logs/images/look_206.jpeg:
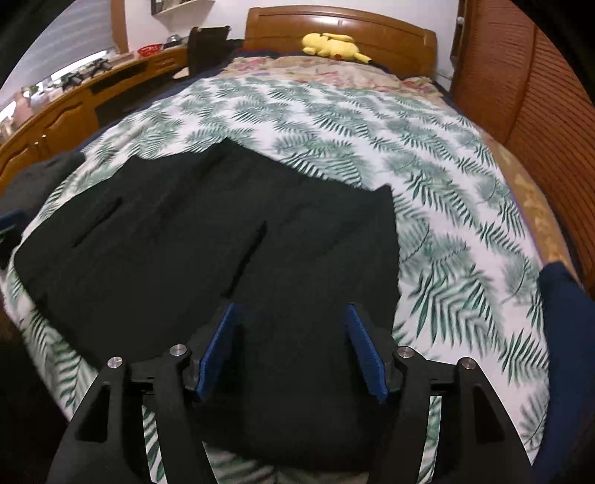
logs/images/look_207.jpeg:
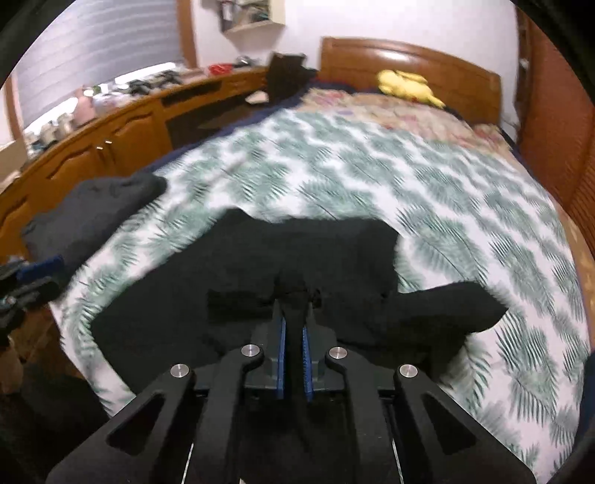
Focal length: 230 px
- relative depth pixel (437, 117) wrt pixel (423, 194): 533 mm
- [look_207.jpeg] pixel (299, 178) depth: 492 mm
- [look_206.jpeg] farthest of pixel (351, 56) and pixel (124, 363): pixel (351, 56)
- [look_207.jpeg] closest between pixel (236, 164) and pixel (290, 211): pixel (290, 211)
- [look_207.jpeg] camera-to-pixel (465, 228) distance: 359 mm
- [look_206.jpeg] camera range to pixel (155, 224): 232 mm
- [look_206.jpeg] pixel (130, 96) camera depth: 990 mm
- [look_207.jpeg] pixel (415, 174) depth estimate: 500 mm
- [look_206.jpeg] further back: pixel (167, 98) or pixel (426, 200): pixel (167, 98)
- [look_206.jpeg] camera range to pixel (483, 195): 318 mm
